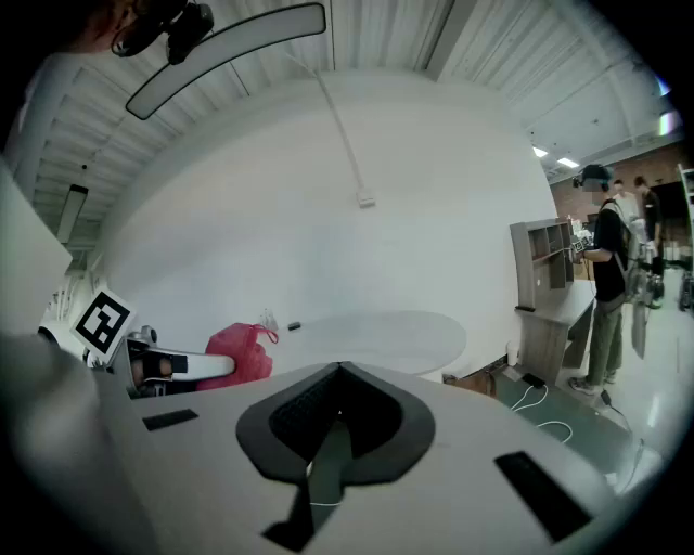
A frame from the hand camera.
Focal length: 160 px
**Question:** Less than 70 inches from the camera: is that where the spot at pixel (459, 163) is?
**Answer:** yes

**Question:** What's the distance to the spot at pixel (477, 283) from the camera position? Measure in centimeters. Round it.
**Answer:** around 81 centimeters

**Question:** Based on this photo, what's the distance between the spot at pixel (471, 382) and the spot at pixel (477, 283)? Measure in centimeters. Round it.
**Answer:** around 71 centimeters

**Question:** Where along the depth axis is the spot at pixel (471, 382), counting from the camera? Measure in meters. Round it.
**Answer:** around 0.87 meters

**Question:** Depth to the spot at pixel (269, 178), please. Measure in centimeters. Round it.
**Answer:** around 81 centimeters

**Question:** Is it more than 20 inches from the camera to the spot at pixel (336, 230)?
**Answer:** yes

